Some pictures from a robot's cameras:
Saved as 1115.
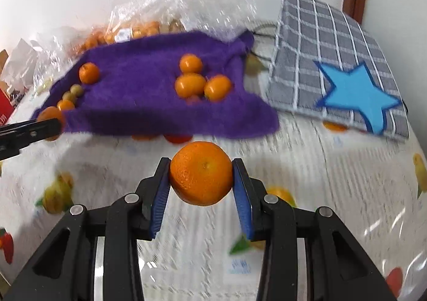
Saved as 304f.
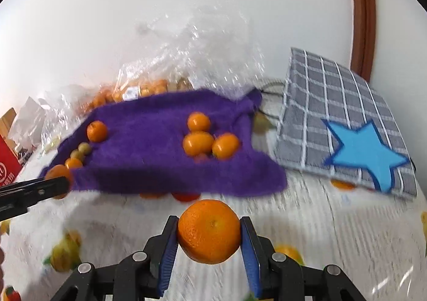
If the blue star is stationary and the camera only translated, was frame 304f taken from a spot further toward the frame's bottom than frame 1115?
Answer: no
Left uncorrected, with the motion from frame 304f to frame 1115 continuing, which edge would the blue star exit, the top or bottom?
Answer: top
